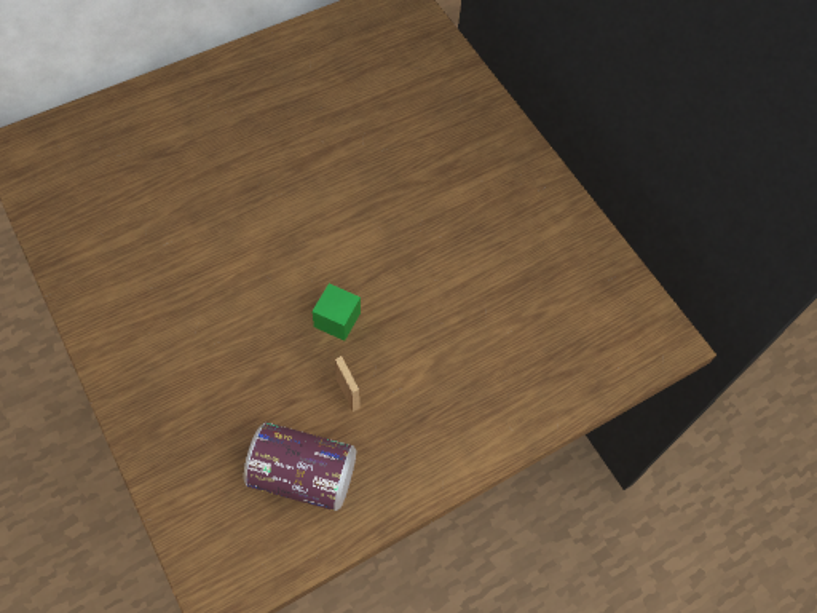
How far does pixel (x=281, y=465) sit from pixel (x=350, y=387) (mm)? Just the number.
119
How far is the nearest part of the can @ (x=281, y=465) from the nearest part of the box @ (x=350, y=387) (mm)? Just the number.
54
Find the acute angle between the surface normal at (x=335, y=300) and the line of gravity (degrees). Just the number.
0
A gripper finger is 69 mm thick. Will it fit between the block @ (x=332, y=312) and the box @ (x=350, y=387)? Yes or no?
no
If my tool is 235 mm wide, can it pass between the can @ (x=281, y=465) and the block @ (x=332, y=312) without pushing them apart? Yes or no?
no
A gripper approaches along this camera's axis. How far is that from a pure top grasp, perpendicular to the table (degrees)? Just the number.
28
